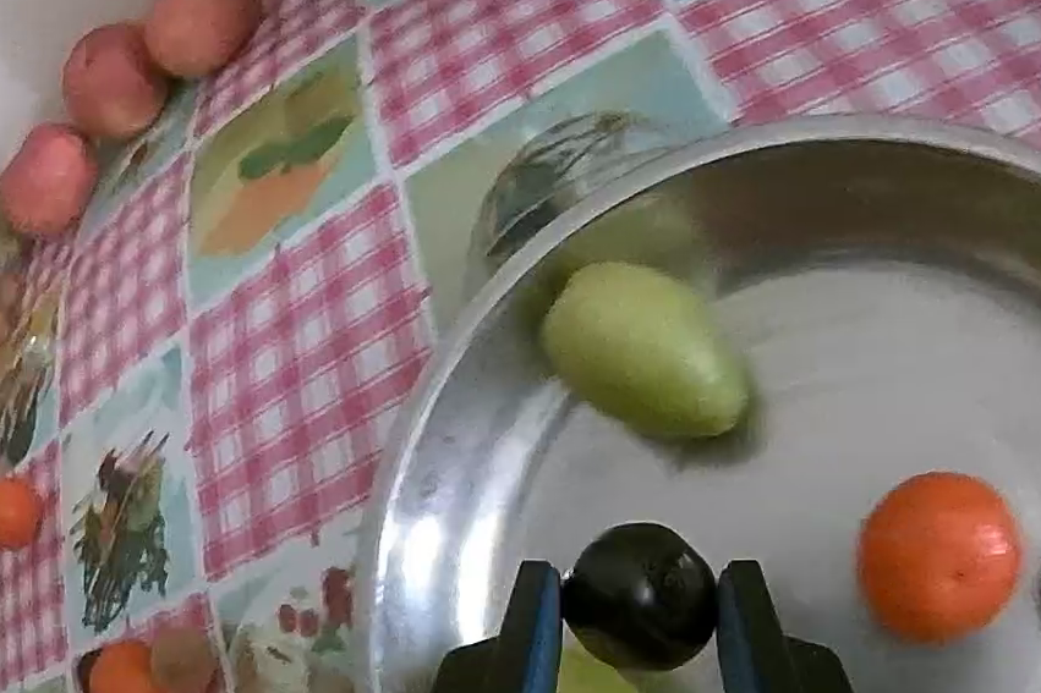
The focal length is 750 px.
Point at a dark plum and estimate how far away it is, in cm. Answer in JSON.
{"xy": [641, 612], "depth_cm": 11.1}
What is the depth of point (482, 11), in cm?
28.3
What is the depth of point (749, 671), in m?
0.089
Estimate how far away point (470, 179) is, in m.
0.252
